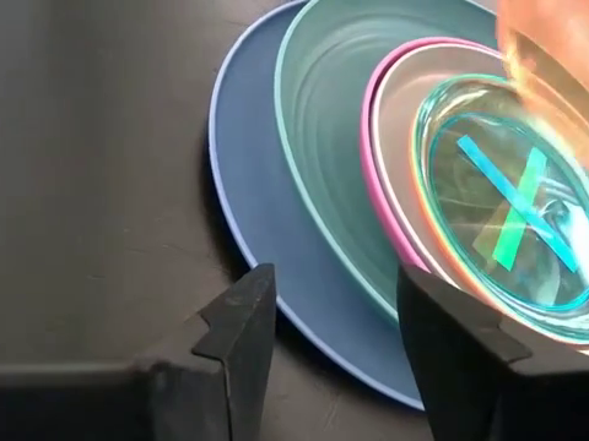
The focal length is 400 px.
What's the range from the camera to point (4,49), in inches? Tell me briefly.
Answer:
7.5 inches.
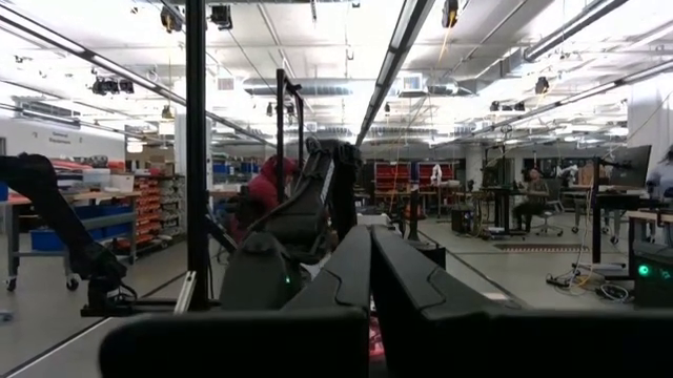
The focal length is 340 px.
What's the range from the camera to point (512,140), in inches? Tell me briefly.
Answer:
219.4 inches.
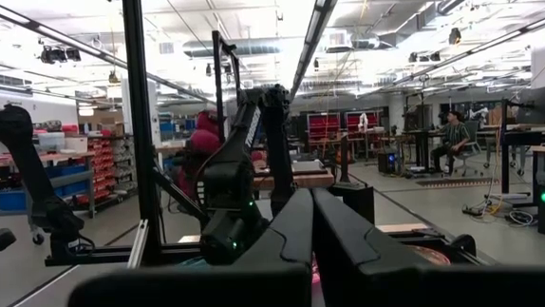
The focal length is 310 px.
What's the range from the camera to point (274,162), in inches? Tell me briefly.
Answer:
28.2 inches.
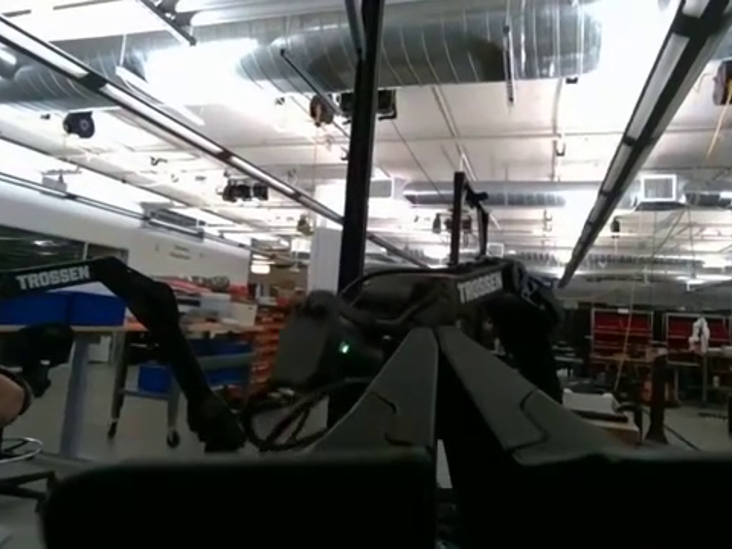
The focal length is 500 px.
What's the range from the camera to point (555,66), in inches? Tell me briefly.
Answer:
101.2 inches.
